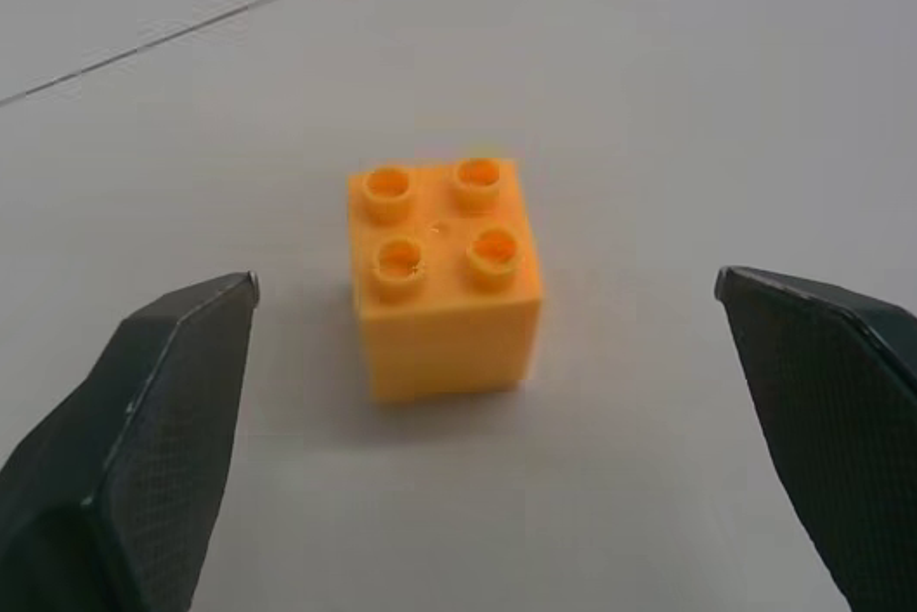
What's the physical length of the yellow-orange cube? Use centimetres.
About 4.0 cm
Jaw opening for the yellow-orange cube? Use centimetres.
About 2.9 cm
